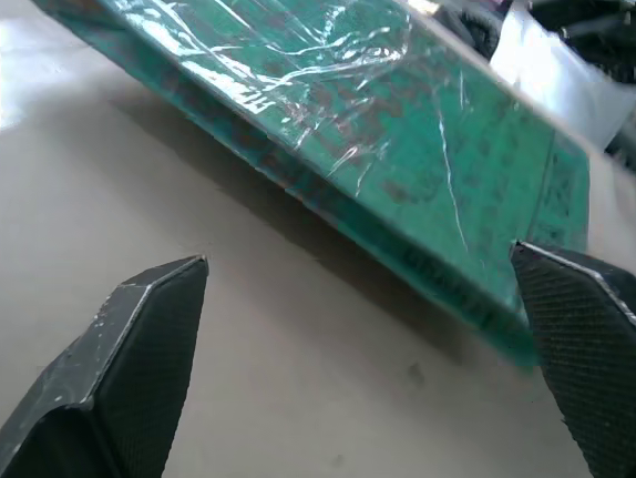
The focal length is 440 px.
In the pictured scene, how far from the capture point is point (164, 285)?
0.255ft

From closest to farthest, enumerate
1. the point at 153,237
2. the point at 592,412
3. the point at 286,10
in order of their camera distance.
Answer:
the point at 592,412, the point at 153,237, the point at 286,10

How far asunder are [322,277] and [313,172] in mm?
48

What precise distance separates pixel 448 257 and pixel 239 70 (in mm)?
109

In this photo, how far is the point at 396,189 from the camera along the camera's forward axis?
17.6 cm

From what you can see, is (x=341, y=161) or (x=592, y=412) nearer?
(x=592, y=412)

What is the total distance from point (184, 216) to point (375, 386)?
0.324 feet

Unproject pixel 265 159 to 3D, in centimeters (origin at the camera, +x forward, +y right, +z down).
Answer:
(16.7, -2.0, -3.0)

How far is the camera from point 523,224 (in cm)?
20.6

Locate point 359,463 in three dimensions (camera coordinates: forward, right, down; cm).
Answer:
(14.1, 1.4, 7.3)

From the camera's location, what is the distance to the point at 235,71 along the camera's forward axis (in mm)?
170

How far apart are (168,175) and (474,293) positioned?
0.133m

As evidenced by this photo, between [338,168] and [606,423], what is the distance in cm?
12.0

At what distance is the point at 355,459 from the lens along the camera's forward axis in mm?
141

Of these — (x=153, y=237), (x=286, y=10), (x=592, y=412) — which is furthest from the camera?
(x=286, y=10)

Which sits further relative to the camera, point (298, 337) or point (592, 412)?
point (298, 337)

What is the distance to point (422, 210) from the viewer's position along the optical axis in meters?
0.177

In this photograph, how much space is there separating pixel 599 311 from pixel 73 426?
0.259ft

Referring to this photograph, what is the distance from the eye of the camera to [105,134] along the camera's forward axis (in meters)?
0.184

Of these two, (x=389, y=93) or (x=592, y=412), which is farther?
(x=389, y=93)

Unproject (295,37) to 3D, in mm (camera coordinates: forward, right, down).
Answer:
(205, -11, -95)

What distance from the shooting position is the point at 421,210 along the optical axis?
0.579 ft

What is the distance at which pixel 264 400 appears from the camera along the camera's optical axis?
0.450ft
